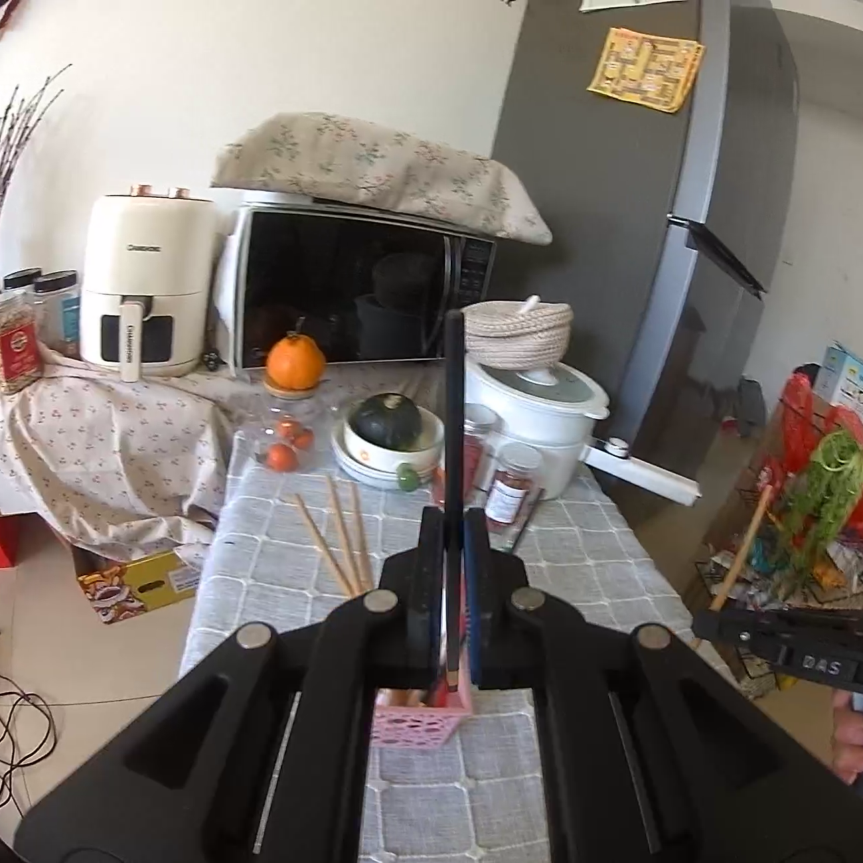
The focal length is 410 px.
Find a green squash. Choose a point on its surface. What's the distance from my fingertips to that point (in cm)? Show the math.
Where the fingertips would meet: pixel (451, 524), depth ~ 13.1 cm
Green squash: pixel (387, 421), depth ~ 57.5 cm
Ahead = object depth - fingertip depth = 57.5 - 13.1 = 44.4 cm
Right of the fingertips ~ -9.1 cm
Down from the fingertips ~ -3.0 cm
Distance = sqrt(ahead**2 + right**2 + down**2) = sqrt(44.4**2 + (-9.1)**2 + (-3.0)**2) = 45.4 cm
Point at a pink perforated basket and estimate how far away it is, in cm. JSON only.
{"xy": [397, 726], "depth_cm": 23.4}
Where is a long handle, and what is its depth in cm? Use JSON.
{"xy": [132, 310], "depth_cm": 41.1}
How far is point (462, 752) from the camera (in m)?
0.265
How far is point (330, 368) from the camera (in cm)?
67.1
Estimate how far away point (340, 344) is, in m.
0.646
